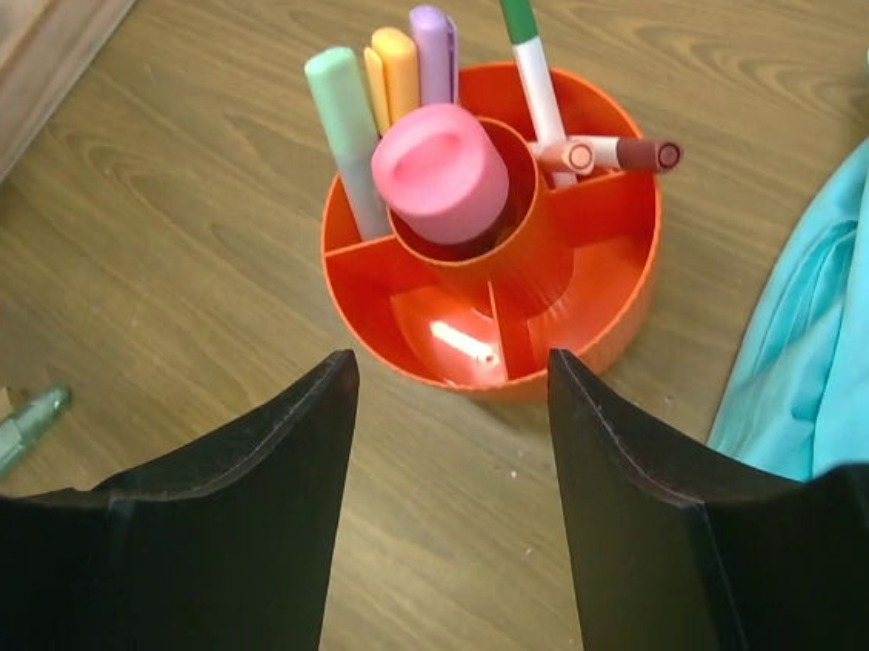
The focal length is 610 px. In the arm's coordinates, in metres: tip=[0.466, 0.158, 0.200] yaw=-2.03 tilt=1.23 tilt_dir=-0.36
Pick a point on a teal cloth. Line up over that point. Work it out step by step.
Teal cloth: pixel (848, 370)
Spot straight below the gripper: (558, 435)
Offset right in the image: about 0.133 m
Offset up in the image: about 0.021 m
Image right, in the arm's axes = (cos(yaw), sin(yaw)) = (cos(-2.03), sin(-2.03)) = (-0.443, -0.896)
Image up, in the arm's axes = (-sin(yaw), cos(yaw)) = (0.896, -0.443)
Move = offset right * image right + offset up * image up = 0.133 * (-0.443, -0.896) + 0.021 * (0.896, -0.443) = (-0.040, -0.128) m
New position = tip + move = (0.466, 0.158) + (-0.040, -0.128) = (0.426, 0.030) m
Length of the move = sqrt((-0.040)^2 + (-0.128)^2) = 0.134 m
Already lined up (within 0.02 m)? 0.134 >= 0.02, so no
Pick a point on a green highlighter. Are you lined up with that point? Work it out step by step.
Green highlighter: pixel (14, 436)
Spot straight below the gripper: (558, 435)
Offset right in the image: about -0.366 m
Offset up in the image: about 0.010 m
Image right, in the arm's axes = (cos(yaw), sin(yaw)) = (cos(-2.03), sin(-2.03)) = (-0.443, -0.896)
Image up, in the arm's axes = (-sin(yaw), cos(yaw)) = (0.896, -0.443)
Move = offset right * image right + offset up * image up = -0.366 * (-0.443, -0.896) + 0.010 * (0.896, -0.443) = (0.171, 0.324) m
New position = tip + move = (0.466, 0.158) + (0.171, 0.324) = (0.637, 0.482) m
Length of the move = sqrt(0.171^2 + 0.324^2) = 0.366 m
Lined up (within 0.02 m)? 0.366 >= 0.02, so no
